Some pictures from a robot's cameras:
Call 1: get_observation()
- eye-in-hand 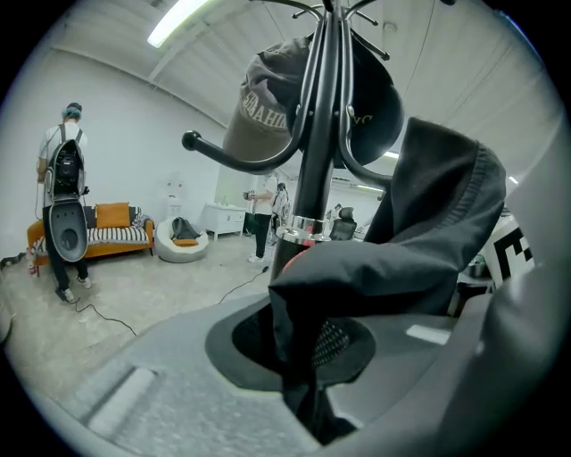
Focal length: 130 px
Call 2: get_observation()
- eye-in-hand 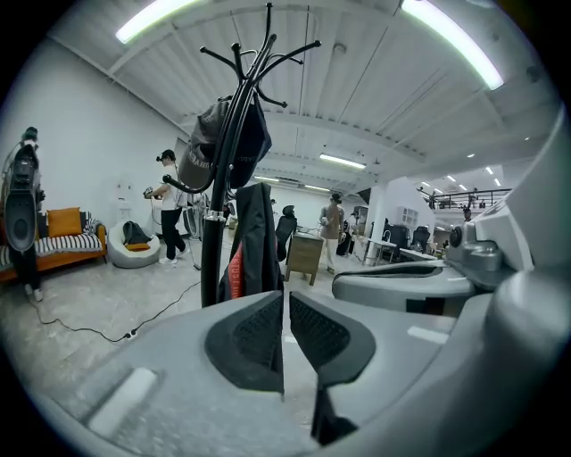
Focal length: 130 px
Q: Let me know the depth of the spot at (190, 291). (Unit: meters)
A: 1.29 m
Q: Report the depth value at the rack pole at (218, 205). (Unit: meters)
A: 0.30 m
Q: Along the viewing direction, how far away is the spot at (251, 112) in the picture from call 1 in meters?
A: 0.14 m
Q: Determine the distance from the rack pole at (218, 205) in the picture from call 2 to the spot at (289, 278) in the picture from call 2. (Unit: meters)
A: 2.06 m
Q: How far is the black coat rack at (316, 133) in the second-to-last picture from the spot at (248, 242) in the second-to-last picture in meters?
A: 3.31 m
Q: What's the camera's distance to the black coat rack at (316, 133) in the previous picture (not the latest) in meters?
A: 0.11 m
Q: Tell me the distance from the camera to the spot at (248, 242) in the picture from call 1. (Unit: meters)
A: 3.24 m
